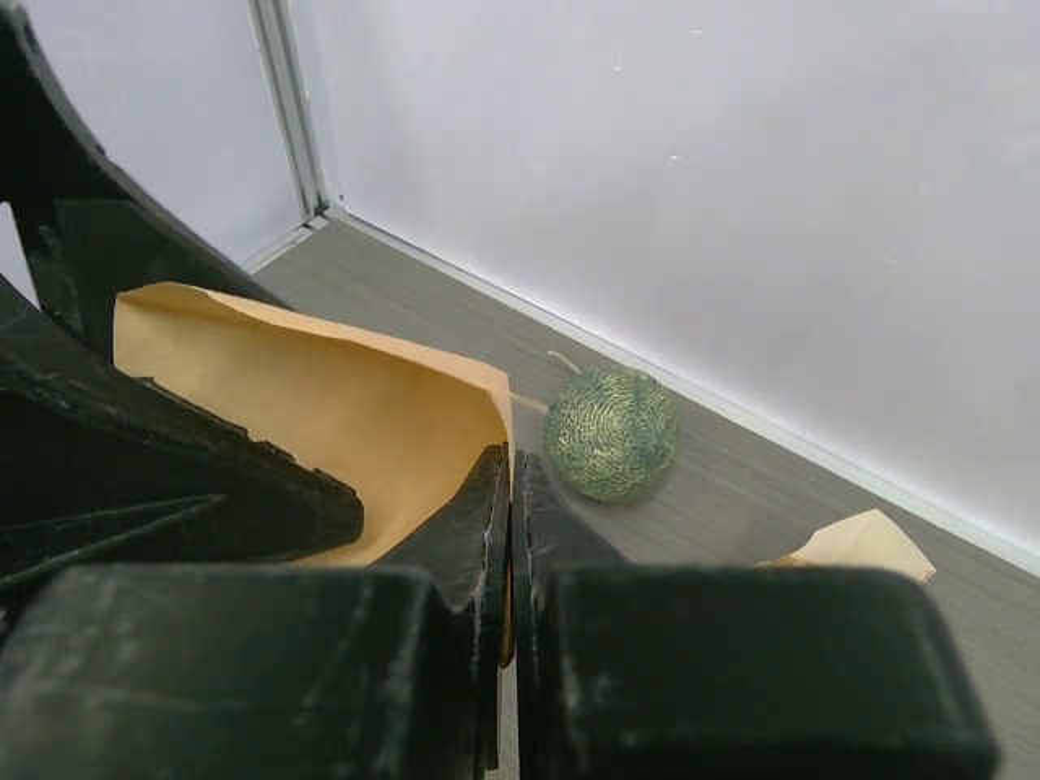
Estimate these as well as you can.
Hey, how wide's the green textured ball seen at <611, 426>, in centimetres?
11.3 cm wide.

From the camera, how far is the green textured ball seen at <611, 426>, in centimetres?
Somewhere near 51.7 cm.

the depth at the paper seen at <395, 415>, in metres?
Estimated at 0.166 m.

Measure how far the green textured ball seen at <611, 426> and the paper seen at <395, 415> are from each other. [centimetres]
They're about 36.7 cm apart.

